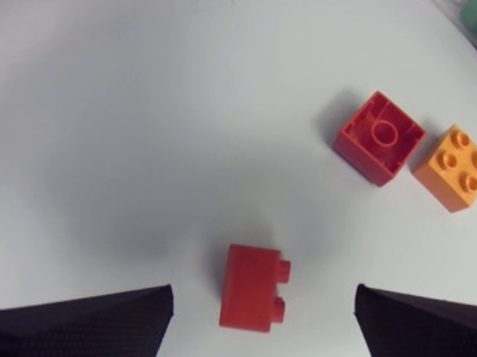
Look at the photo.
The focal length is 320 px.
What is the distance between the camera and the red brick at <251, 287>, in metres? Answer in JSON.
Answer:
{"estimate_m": 0.115}
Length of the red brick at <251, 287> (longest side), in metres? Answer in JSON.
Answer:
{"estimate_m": 0.032}
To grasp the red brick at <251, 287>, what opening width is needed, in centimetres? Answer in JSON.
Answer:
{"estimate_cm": 2.0}
